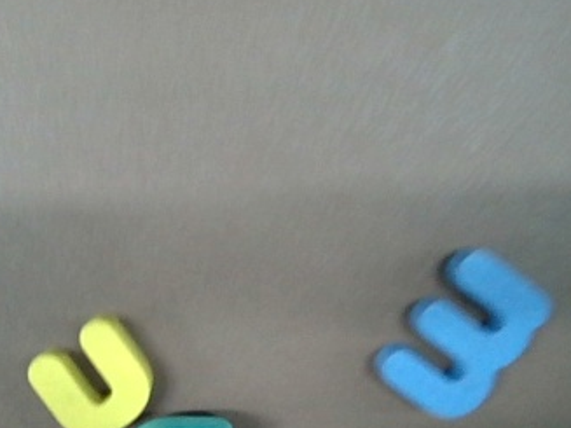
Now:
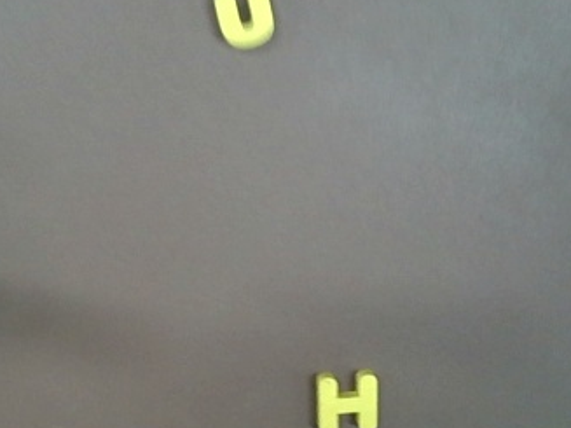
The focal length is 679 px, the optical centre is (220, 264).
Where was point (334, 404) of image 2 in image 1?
out of view
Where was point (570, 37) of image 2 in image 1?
out of view
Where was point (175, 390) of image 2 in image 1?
out of view
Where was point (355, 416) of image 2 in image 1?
out of view
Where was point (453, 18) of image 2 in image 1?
[482, 233]
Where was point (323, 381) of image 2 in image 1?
out of view
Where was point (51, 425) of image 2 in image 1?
out of view
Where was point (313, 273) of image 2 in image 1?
out of view
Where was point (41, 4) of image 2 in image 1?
out of view
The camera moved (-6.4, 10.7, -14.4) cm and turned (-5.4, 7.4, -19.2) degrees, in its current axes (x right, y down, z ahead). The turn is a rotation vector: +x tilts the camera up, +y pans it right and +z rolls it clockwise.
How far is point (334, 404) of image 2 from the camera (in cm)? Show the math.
Same point in image 1: out of view, so can't triangulate
Estimated depth ≈ 34.0 cm
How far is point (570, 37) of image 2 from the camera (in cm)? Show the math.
Same point in image 1: out of view, so can't triangulate
Estimated depth ≈ 31.3 cm
